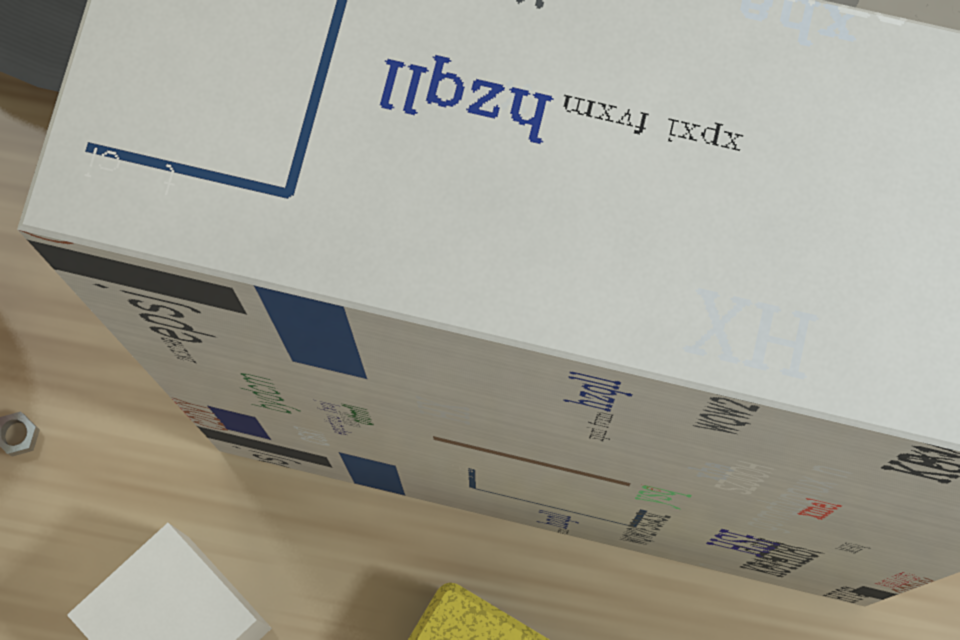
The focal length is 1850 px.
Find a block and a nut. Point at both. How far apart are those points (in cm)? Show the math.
Block: at (168, 598), depth: about 42.9 cm
Nut: at (29, 439), depth: about 46.4 cm
Offset across the image: about 5.3 cm
Depth offset = 46.4 - 42.9 = 3.5 cm
Distance = sqrt(offset across the image^2 + depth offset^2) = sqrt(5.3^2 + 3.5^2) = 6.4 cm
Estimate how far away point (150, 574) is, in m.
0.431
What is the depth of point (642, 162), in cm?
26.7
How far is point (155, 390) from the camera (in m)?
0.472
